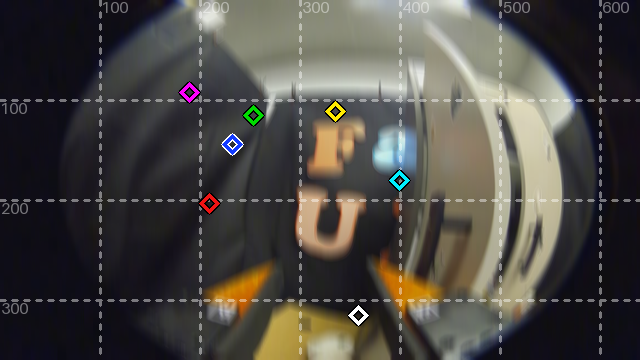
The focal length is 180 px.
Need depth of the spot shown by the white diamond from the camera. It's 0.632 m away.
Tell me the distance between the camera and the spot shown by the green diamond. Roughly 0.865 m.
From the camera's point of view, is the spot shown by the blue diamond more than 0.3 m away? yes
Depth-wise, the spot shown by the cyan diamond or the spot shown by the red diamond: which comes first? The spot shown by the red diamond is in front.
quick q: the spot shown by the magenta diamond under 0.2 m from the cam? no
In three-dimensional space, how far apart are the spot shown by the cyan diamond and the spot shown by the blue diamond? Just about 0.758 m.
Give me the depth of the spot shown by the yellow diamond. The depth is 0.947 m.
